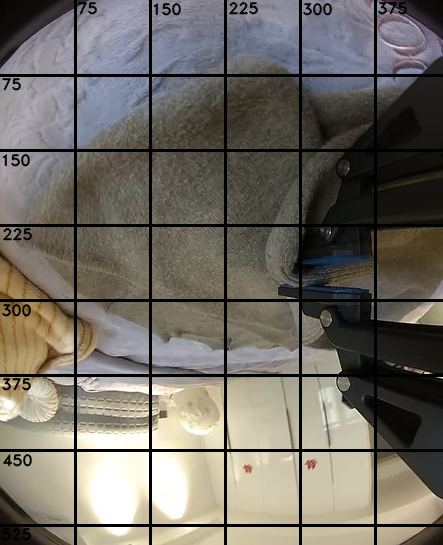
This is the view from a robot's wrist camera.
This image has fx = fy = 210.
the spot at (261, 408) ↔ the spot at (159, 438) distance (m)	1.02
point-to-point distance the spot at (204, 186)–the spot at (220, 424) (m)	2.38
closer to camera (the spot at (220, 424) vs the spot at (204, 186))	spot at (204, 186)
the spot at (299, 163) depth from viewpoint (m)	0.07
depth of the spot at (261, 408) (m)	1.74
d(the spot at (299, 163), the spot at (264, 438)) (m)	2.25
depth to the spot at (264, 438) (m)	1.61
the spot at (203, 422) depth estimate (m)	1.65
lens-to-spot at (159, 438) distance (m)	1.48
